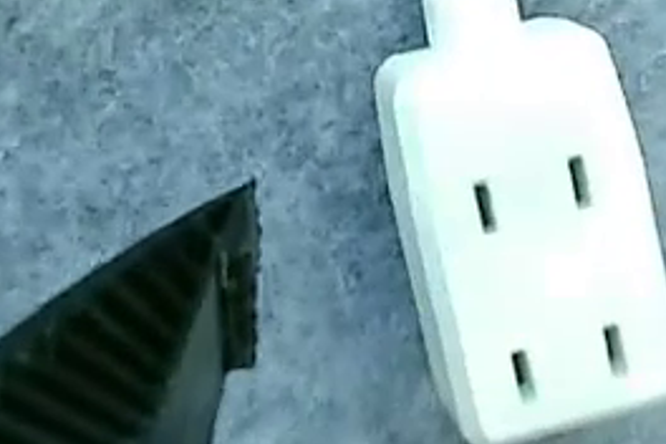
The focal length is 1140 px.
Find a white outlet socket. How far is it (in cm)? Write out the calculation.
Pixel: (531, 245)
Endpoints: (399, 235), (647, 177)
Size in pixels = √((647 − 399)² + (235 − 177)²) = 255 px
Physical size ≈ 3.3 cm
Depth = focal length × physical size ÷ size in pixels = 1140 × 3.3 ÷ 255 = 14.8 cm
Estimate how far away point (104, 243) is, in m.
0.16
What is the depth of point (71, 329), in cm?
10.5
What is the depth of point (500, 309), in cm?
14.5
